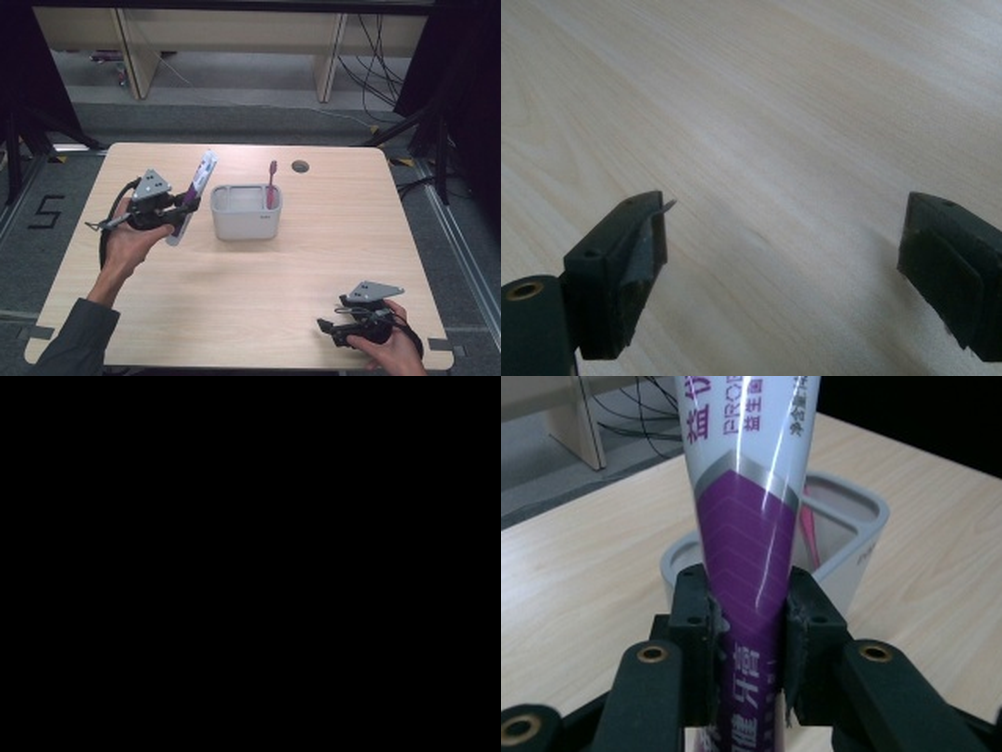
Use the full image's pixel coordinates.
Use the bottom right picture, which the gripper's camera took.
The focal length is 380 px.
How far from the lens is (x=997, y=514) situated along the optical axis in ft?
1.503

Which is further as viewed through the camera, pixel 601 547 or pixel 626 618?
pixel 601 547

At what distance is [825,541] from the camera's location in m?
0.266

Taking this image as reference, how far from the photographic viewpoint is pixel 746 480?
0.240ft

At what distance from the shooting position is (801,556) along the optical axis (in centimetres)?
29.1

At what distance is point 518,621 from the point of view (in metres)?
0.300

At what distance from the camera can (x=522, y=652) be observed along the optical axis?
279mm

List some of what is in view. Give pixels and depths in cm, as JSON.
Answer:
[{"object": "toothpaste tube", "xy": [746, 533], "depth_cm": 7.4}, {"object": "grey holder", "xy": [852, 530], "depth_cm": 24.1}, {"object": "pink toothbrush", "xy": [809, 523], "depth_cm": 27.1}]

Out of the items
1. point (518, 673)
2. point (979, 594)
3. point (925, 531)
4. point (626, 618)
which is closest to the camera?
point (518, 673)

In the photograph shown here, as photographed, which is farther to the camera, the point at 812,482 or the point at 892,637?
the point at 892,637

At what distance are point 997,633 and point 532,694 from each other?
1.225ft

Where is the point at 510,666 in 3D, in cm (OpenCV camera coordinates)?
(-18.7, 8.0, 27.0)

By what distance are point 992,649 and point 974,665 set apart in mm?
25

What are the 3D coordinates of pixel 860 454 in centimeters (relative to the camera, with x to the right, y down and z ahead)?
(15.1, -15.5, 54.8)

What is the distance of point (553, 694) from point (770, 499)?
259 mm

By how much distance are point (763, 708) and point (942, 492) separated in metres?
0.484

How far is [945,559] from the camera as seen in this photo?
0.397m

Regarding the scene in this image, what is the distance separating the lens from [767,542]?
0.244 ft
